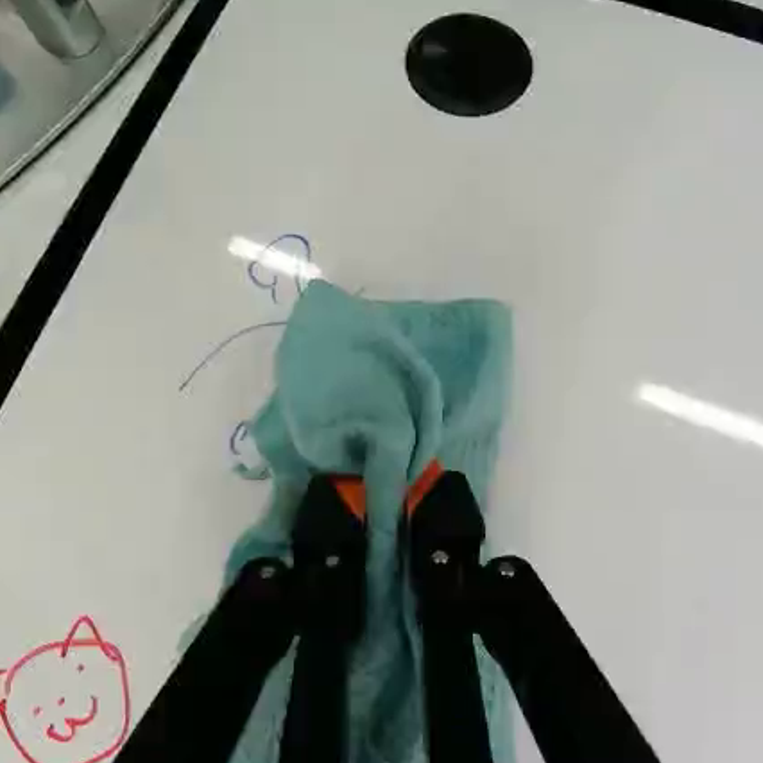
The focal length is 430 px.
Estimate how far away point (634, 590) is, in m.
0.225
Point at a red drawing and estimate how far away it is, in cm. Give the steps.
Position in the image: (61, 702)
Endpoints: (7, 733), (125, 670)
Size in the image = √((125 − 7)² + (733 − 670)²) = 134 px
Actual size ≈ 6.9 cm
Depth = focal length × actual size ÷ size in the image = 430 × 6.9 ÷ 134 = 22.1 cm
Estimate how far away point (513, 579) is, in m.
0.118
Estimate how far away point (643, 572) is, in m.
0.226
